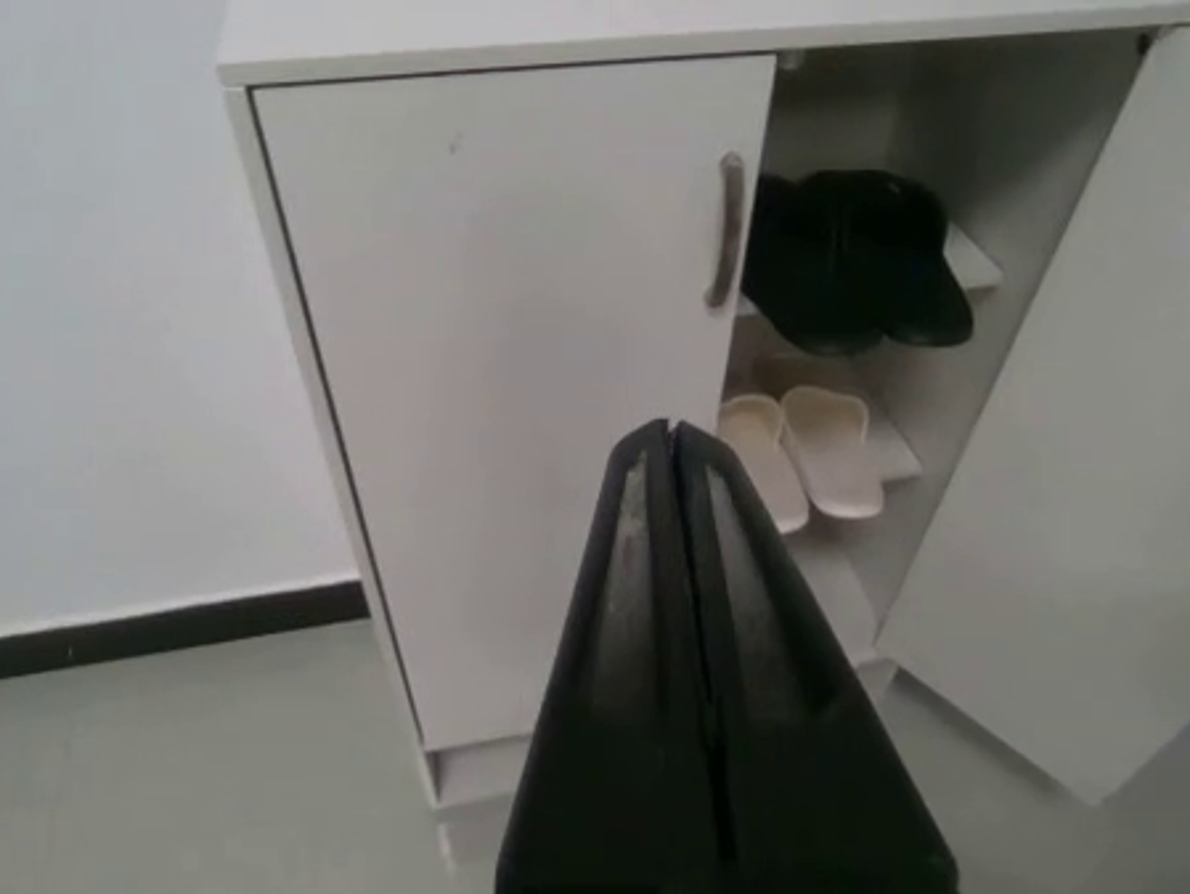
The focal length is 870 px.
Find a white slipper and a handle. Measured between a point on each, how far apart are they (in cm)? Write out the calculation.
White slipper: pixel (825, 436), depth ≈ 91.5 cm
Handle: pixel (730, 160), depth ≈ 50.7 cm
Gap in the image plane ≈ 21.2 cm
Depth gap = 91.5 - 50.7 = 40.8 cm
Total distance = √(gap in the image plane² + depth gap²) = √(21.2² + 40.8²) = 46.0 cm
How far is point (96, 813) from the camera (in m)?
1.042
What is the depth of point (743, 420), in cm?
90.6
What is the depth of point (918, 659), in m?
0.990
